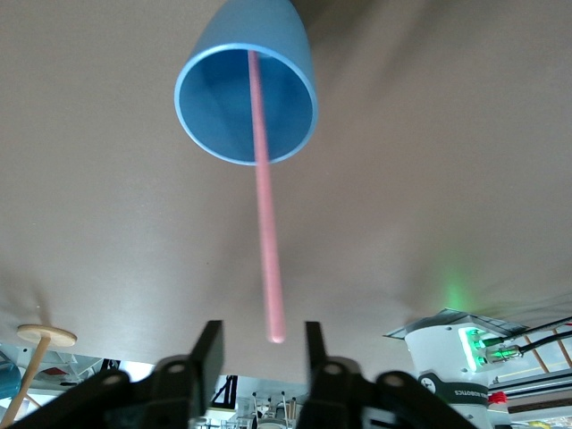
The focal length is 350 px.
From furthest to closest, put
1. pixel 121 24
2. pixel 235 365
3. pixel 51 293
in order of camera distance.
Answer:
1. pixel 235 365
2. pixel 51 293
3. pixel 121 24

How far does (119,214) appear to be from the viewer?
0.45 meters

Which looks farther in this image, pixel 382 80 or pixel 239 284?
pixel 239 284

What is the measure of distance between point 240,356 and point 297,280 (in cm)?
51.3

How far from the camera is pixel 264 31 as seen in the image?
0.17 meters

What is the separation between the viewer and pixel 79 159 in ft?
1.22

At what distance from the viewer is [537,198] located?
0.39 meters

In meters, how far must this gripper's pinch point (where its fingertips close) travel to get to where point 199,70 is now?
0.16

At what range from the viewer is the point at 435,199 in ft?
1.32

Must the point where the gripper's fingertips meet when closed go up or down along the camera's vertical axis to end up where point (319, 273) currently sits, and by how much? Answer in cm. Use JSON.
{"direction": "down", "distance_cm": 3.2}

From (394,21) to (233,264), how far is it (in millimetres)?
405

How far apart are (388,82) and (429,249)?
28.3 cm

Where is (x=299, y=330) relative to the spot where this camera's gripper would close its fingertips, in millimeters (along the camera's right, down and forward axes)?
(37, 199, 617)

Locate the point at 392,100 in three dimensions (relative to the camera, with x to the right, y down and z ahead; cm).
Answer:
(9.0, -10.0, 29.8)

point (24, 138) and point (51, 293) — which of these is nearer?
point (24, 138)

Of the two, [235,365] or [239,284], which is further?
[235,365]

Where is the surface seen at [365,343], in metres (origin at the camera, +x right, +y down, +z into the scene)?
(0.189, 0.311, 0.839)

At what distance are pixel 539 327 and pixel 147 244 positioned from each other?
0.75 meters

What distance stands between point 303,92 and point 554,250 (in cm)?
46.6

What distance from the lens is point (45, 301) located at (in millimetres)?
710

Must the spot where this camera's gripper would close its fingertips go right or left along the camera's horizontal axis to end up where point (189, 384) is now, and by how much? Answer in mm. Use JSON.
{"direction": "left", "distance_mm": 21}

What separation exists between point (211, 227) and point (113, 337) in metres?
0.63

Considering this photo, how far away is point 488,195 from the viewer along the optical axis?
15.38 inches

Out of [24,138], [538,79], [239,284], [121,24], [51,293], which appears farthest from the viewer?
[51,293]

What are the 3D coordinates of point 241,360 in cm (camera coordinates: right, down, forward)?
(-13.6, 42.5, 101.1)

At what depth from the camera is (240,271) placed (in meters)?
0.56

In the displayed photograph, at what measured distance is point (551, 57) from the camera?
0.861ft
